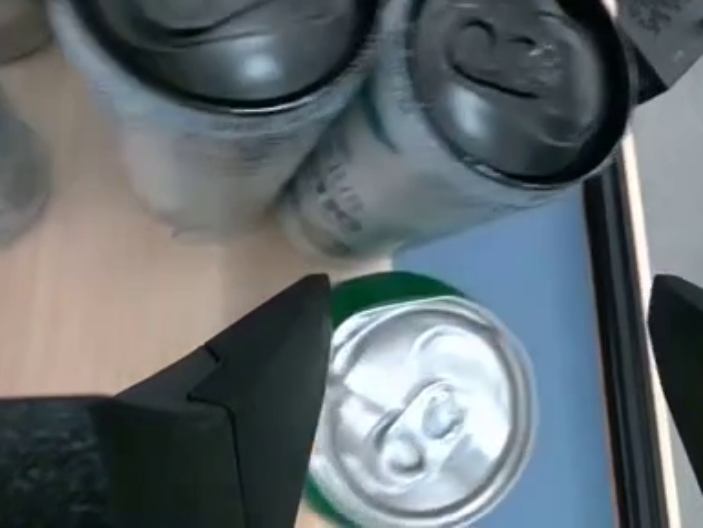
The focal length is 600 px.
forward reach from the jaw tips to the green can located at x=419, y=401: 13 millimetres
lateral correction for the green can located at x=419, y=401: left
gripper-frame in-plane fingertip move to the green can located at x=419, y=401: 16 millimetres to the left and 32 millimetres down
